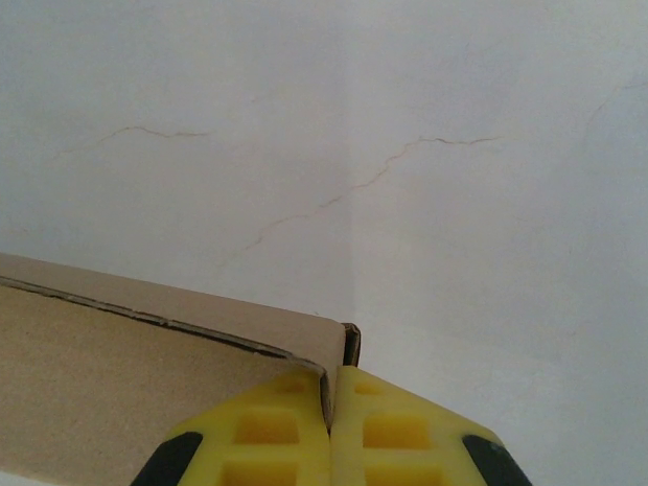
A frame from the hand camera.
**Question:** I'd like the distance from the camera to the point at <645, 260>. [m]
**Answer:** Roughly 0.273 m from the viewpoint.

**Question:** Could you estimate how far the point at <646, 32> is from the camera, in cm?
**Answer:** 35.0 cm.

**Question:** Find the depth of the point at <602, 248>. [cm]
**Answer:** 27.9 cm from the camera.

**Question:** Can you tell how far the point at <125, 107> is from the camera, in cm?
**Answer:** The depth is 35.3 cm.

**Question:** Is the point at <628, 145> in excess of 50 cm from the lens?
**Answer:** No

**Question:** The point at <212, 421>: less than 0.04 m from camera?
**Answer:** No

